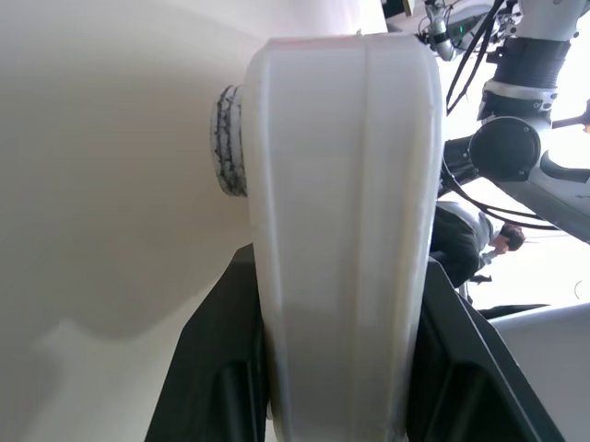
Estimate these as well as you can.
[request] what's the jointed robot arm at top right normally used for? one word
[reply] Manipulation
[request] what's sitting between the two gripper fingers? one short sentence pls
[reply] A white rounded rectangular container is between the two gripper fingers.
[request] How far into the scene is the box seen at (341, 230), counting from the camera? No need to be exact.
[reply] approximately 0.06 m
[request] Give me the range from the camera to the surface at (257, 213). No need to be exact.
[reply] approximately 0.06 m
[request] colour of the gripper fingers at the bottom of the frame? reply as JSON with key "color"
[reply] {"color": "black"}
